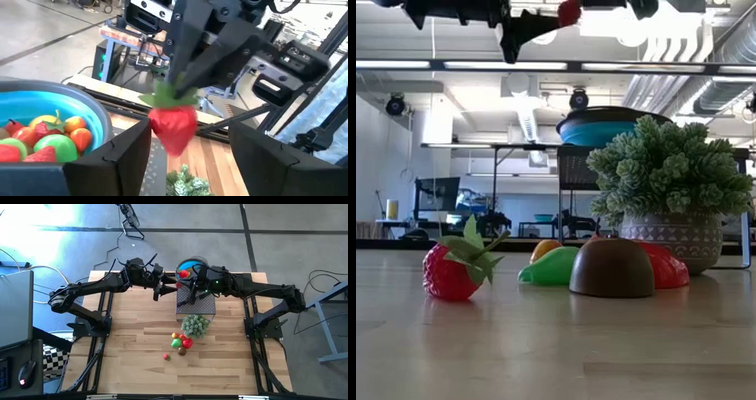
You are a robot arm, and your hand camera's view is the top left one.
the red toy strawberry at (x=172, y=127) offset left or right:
Left: 1 cm
